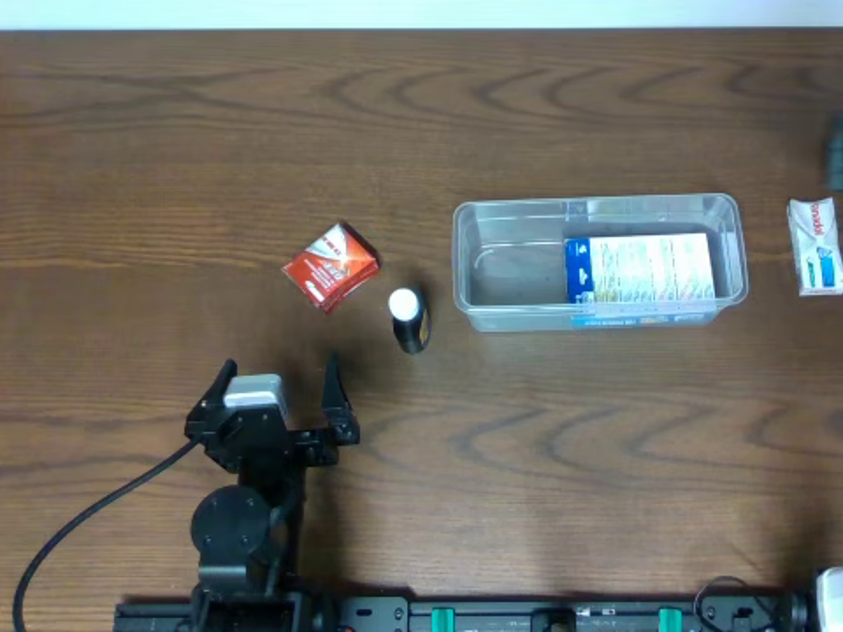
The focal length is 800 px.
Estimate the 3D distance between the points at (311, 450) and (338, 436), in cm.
3.5
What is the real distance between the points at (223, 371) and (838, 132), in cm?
57.9
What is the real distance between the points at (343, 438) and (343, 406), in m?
0.053
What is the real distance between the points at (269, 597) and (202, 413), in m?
0.170
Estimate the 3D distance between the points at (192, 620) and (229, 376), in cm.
21.6
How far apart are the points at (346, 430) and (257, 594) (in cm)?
15.9
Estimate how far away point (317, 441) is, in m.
0.687
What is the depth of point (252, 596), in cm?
63.1
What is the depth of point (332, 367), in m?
0.737
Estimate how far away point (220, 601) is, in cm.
65.7
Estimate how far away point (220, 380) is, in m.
0.730
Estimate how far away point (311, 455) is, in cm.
71.7
